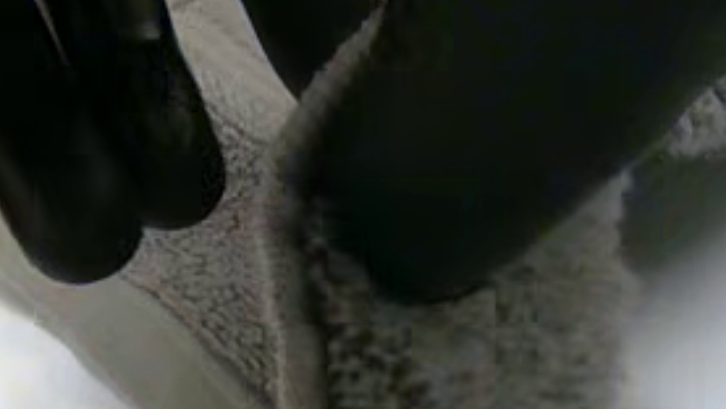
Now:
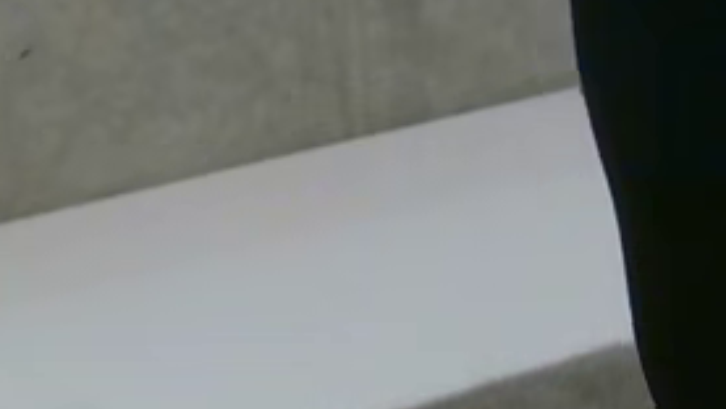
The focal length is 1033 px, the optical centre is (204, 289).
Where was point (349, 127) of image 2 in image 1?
out of view
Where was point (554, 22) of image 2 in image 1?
out of view
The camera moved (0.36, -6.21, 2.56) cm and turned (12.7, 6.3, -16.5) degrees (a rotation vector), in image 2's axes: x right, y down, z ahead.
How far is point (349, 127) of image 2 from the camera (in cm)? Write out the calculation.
In image 1: out of view, so can't triangulate
Depth by eye ≈ 69.6 cm
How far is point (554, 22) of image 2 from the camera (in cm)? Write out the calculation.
In image 1: out of view, so can't triangulate
Depth by eye ≈ 70.5 cm
